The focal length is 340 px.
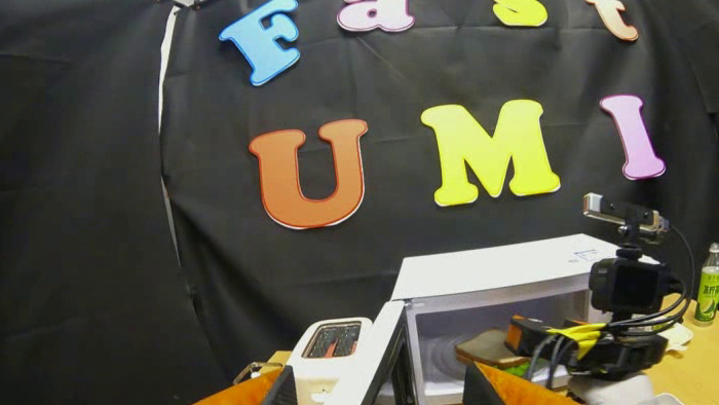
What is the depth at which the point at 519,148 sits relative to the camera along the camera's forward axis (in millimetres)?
766

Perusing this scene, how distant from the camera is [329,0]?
0.828 meters

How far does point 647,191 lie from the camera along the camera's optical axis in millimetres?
674

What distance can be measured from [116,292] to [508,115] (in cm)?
108.4

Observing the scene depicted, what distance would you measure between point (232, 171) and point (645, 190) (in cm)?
115.2

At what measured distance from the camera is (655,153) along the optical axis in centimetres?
67.1

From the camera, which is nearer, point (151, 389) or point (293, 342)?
point (151, 389)

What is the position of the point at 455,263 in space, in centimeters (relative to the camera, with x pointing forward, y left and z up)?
(53.8, -16.5, -11.8)

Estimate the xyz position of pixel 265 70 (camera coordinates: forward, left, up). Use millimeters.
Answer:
(831, 267, 423)

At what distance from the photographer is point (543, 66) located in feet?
2.504

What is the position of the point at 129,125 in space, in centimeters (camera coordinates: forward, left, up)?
(68.6, 60.2, 24.1)

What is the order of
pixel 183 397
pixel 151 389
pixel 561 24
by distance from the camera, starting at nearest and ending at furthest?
pixel 151 389, pixel 183 397, pixel 561 24

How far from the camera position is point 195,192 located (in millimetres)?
799

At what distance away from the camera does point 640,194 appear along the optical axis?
68.1cm

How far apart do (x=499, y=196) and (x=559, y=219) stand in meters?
0.180

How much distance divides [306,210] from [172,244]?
15.03 inches

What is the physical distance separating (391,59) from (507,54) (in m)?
0.330

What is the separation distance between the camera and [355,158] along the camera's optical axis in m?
0.802

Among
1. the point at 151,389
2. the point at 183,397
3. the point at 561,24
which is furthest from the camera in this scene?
the point at 561,24

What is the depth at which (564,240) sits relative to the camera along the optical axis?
56.0cm

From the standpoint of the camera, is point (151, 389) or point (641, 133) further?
point (641, 133)

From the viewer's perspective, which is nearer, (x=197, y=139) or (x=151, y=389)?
(x=151, y=389)

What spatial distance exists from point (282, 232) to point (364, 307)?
0.291 m
